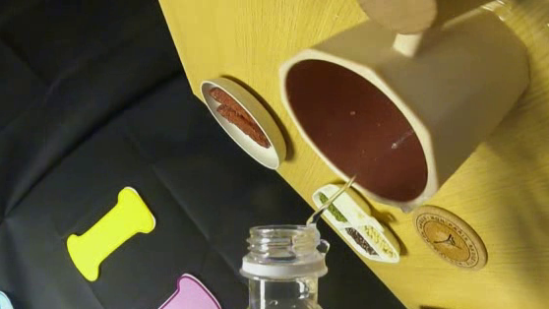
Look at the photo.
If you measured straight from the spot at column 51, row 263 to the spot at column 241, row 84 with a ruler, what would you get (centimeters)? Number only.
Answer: 80.8
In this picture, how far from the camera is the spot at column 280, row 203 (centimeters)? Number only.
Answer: 75.0
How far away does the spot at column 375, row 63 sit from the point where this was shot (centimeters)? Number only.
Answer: 7.5
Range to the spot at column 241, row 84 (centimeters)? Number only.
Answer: 48.4
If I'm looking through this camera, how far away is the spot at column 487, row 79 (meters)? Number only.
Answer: 0.086
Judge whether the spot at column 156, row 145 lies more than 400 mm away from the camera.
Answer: Yes.
